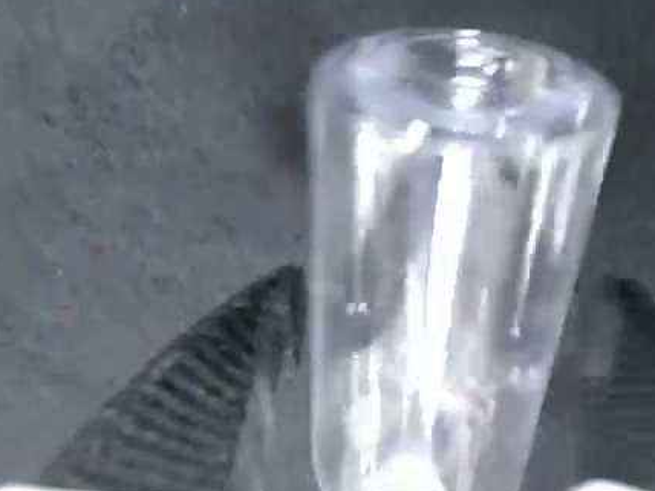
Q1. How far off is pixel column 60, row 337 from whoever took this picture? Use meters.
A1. 0.161 m

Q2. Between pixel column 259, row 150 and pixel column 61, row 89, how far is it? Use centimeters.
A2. 3.7 cm

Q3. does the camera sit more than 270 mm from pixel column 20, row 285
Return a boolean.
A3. false

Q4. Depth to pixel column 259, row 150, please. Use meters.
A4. 0.129 m

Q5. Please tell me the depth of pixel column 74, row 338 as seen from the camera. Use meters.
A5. 0.160 m

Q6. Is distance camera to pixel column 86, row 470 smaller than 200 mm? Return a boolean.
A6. true

